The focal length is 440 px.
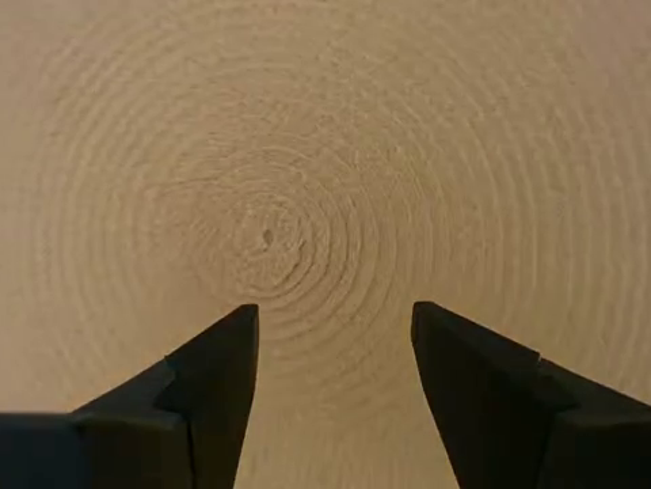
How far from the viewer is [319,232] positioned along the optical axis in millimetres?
141

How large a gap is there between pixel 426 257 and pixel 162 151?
0.304 feet

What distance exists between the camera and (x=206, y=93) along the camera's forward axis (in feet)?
0.467

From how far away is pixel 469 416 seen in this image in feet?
0.263

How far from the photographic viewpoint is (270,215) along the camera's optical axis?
14.1 centimetres

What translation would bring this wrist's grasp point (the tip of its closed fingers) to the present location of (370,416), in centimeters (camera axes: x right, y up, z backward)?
(1.2, -3.5, -3.1)

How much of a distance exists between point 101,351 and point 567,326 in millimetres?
150

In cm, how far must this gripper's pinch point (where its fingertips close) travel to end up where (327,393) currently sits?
4.1

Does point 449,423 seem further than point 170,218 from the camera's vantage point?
No

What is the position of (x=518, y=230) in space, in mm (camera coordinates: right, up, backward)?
(60, 4, -140)

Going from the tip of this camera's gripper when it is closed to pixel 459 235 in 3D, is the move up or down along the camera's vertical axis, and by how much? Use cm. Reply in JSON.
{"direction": "up", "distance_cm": 2.3}

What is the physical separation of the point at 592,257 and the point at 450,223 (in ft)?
0.144

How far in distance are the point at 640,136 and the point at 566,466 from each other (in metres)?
0.122

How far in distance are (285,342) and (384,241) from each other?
1.79 inches

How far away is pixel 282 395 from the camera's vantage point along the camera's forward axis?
141 mm

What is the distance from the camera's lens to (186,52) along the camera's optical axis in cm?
14.3

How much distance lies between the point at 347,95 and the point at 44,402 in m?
0.145

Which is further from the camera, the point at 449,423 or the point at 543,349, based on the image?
the point at 543,349

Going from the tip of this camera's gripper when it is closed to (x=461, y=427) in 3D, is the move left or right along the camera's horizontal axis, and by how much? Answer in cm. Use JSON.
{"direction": "right", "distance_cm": 2.3}

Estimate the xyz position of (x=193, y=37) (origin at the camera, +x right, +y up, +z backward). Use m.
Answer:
(-0.044, 0.068, -0.143)

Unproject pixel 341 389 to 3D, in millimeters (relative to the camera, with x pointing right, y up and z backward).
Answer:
(5, -46, -141)

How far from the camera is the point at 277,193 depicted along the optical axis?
0.142 meters

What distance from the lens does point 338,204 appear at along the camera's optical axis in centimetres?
14.1

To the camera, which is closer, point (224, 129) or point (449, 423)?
point (449, 423)

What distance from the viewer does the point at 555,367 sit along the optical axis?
0.074 meters
